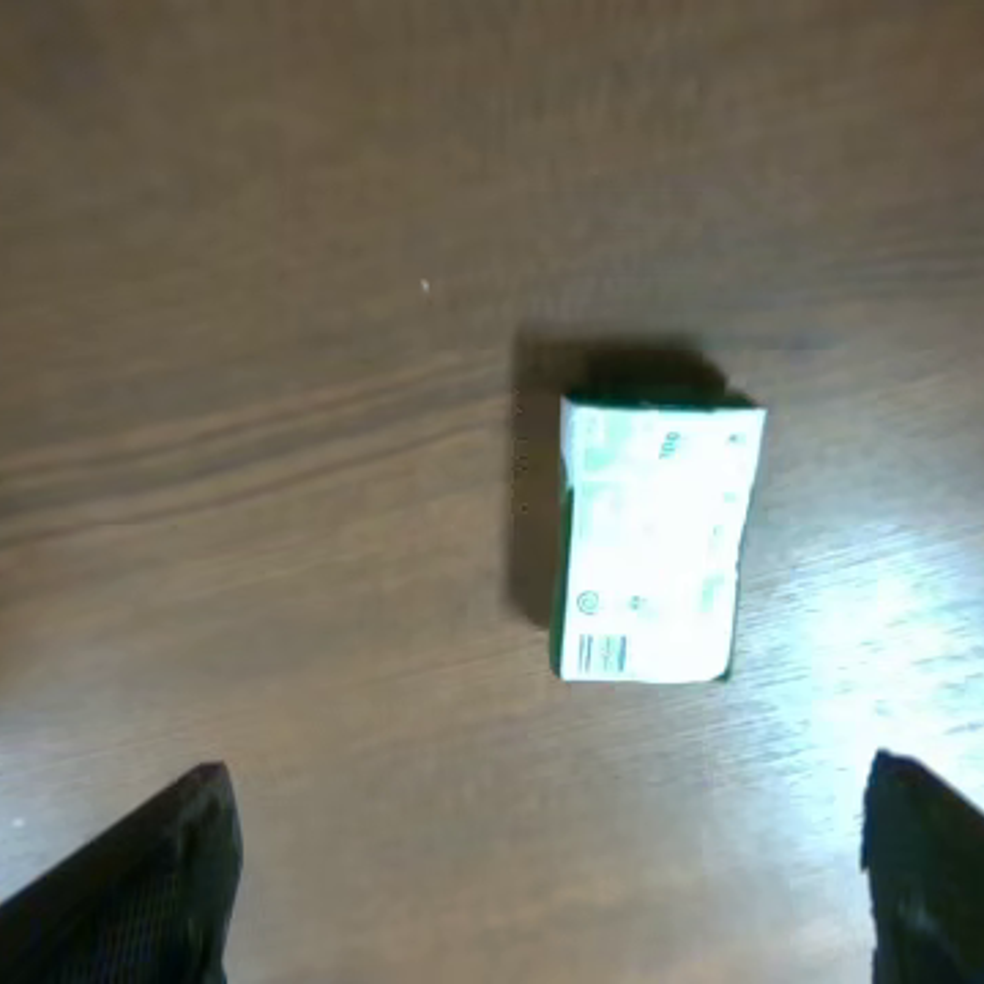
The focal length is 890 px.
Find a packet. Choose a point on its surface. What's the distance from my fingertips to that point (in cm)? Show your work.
Where the fingertips would meet: pixel (517, 815), depth ~ 9.5 cm
Packet: pixel (651, 537), depth ~ 25.9 cm
Ahead = object depth - fingertip depth = 25.9 - 9.5 = 16.4 cm
Right of the fingertips ~ 3.9 cm
Down from the fingertips ~ -2.1 cm
Distance = sqrt(ahead**2 + right**2 + down**2) = sqrt(16.4**2 + 3.9**2 + (-2.1)**2) = 17.0 cm
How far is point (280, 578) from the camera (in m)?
0.28
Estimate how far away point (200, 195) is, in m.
0.25
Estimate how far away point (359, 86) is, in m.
0.24
